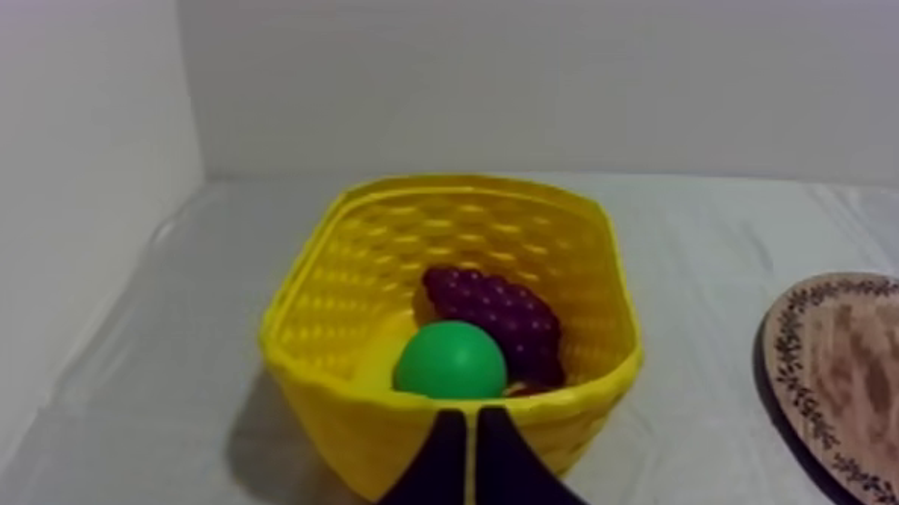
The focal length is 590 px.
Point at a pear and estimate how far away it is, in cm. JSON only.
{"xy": [450, 362], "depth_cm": 34.7}
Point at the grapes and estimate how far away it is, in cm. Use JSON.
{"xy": [497, 315], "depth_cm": 41.2}
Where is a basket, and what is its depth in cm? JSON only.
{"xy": [345, 433], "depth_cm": 27.7}
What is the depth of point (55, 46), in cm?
41.5
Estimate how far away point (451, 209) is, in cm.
45.3
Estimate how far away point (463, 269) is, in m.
0.456
